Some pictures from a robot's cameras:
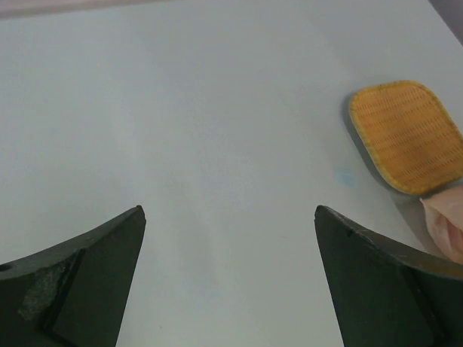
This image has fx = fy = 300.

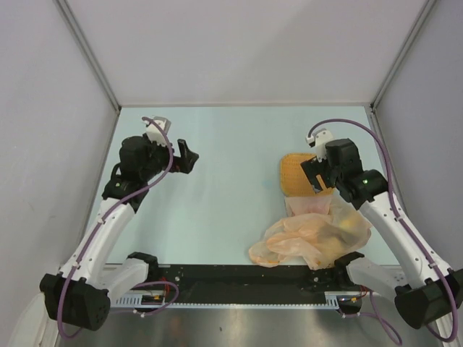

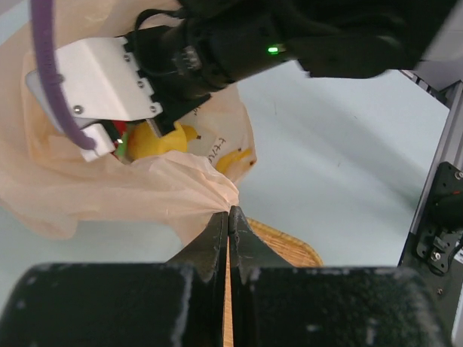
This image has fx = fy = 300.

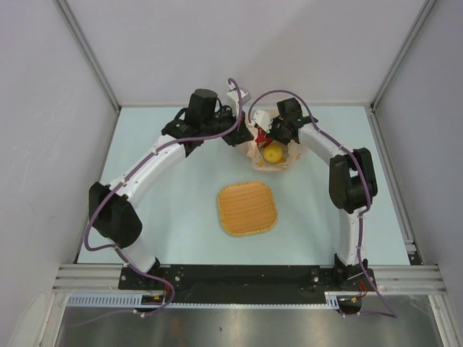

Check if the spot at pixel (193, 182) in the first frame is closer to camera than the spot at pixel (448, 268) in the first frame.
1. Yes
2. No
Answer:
2.
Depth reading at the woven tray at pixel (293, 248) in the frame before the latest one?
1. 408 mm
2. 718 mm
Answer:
1.
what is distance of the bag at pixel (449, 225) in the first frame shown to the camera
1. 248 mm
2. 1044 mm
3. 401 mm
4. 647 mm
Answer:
3.
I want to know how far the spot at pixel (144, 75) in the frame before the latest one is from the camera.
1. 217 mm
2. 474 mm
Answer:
1.
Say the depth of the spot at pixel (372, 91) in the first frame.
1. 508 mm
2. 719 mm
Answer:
1.
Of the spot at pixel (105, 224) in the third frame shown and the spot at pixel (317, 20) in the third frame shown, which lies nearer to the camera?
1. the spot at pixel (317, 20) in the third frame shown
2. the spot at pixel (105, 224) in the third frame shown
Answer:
1.
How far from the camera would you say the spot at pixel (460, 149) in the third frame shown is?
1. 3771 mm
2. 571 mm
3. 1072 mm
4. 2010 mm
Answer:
2.
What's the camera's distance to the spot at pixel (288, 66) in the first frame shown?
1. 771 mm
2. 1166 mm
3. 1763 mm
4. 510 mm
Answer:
4.
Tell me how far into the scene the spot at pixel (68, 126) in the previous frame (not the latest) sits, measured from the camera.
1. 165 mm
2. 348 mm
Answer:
1.
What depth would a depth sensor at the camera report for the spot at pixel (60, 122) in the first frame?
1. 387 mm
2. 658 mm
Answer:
1.
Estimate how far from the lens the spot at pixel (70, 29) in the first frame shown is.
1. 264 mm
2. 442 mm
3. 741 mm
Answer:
2.
